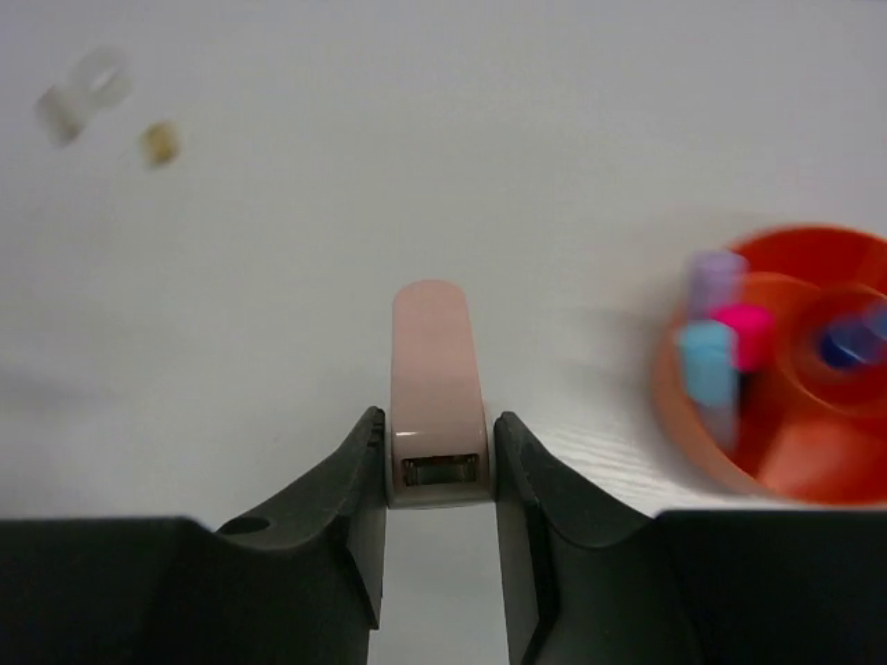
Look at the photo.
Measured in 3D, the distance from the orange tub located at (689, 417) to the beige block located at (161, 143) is 48.0 cm.
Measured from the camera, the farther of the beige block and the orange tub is the beige block.
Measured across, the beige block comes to 3.1 cm.
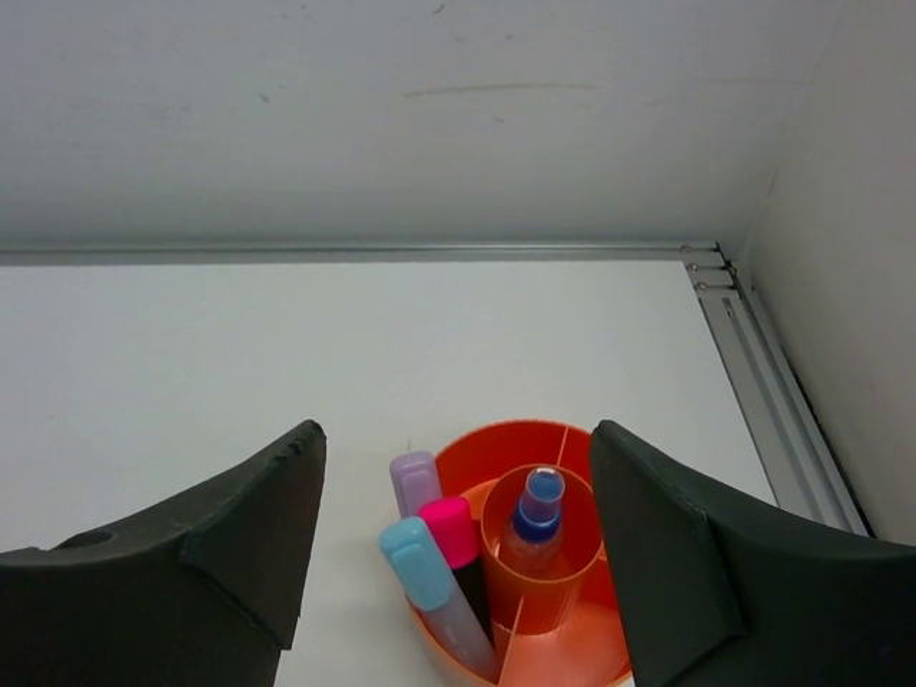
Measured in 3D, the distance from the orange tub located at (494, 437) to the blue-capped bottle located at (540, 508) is 9.6 cm.
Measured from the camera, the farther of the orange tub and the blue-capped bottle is the orange tub.
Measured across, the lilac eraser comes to 2.3 cm.
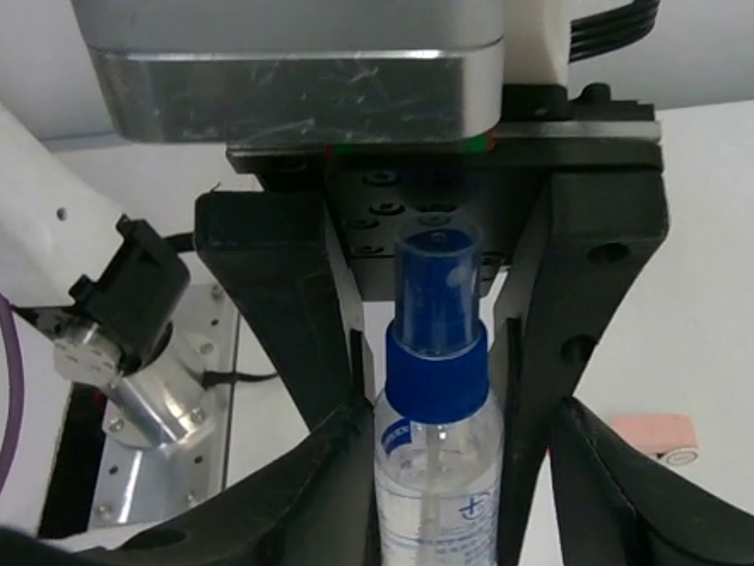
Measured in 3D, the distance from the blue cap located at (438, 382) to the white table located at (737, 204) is 53.8 cm.
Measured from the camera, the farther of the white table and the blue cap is the white table.
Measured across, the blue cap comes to 1.7 cm.
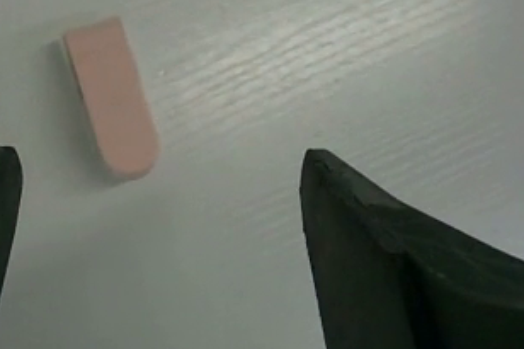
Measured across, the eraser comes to 2.2 cm.
